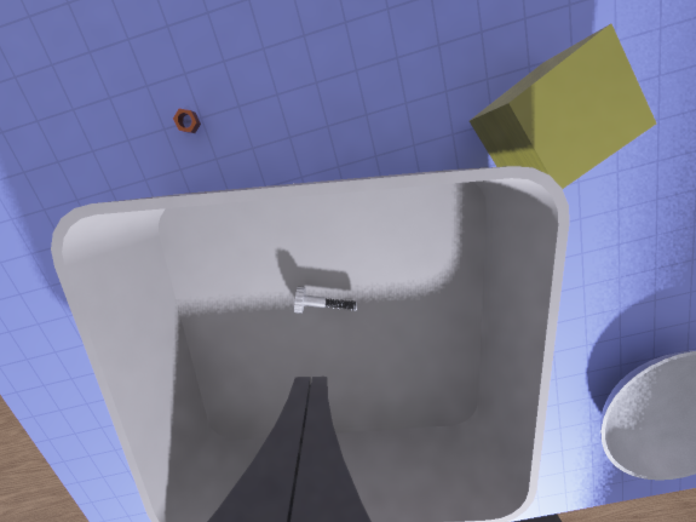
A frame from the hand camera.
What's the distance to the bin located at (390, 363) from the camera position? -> 25.1 cm.
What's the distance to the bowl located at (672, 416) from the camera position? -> 26.3 cm.
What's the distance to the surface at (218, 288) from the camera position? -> 23.4 cm.
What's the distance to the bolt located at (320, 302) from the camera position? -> 22.3 cm.
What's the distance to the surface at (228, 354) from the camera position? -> 24.8 cm.
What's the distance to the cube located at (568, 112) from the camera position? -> 15.8 cm.
